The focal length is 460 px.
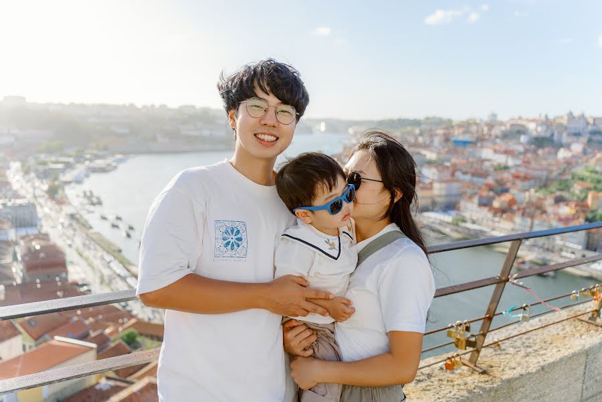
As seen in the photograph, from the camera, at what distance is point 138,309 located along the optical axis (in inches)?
1099

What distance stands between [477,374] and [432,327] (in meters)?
9.30

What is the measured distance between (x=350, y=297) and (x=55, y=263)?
28.8 meters

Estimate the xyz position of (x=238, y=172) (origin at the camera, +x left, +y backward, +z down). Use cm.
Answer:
(14, -101, -6)

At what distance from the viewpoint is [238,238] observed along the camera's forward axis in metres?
0.93

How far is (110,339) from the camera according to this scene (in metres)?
16.2

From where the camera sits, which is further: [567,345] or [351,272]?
[567,345]

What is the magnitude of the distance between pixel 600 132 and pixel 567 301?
42607mm

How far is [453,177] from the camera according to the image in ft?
128

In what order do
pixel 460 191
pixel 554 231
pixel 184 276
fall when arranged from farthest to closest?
pixel 460 191 > pixel 554 231 > pixel 184 276

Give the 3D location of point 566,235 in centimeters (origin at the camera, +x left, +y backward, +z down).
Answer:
(-1815, -3117, 236)

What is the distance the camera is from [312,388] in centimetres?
101

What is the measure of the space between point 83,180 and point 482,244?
2203 inches

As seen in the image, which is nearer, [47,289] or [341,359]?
[341,359]

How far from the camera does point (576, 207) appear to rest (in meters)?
32.4

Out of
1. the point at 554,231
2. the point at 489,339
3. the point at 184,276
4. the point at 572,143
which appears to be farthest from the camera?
the point at 572,143

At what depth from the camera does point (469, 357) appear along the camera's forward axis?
1976mm

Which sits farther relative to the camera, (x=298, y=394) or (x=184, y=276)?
(x=298, y=394)

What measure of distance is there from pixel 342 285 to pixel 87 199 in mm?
47895

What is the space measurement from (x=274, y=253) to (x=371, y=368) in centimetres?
31

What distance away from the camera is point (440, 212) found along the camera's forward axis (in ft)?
116

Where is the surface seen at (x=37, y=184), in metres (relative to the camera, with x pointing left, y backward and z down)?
(28.01, -48.47, -1.74)

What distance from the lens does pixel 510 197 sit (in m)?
35.3
